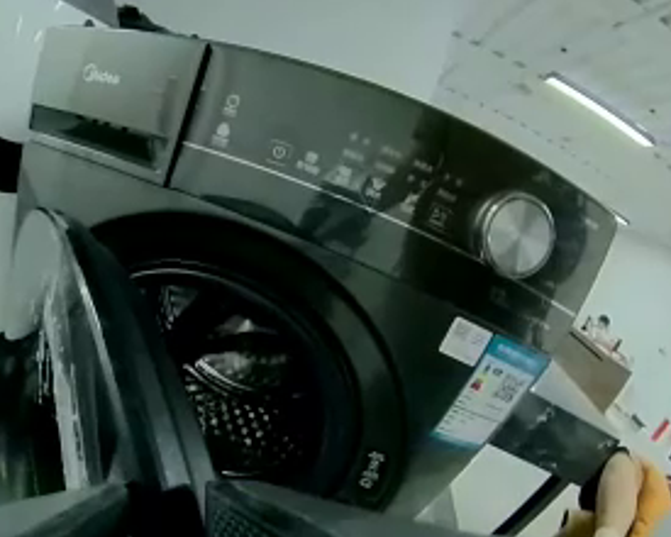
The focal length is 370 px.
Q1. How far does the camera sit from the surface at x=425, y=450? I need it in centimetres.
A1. 36.6 centimetres.

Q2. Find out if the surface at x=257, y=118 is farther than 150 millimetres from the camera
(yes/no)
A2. Yes.

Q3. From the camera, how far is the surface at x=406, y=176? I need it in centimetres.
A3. 30.8 centimetres.

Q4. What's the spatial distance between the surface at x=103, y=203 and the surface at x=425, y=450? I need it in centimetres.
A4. 40.5 centimetres.

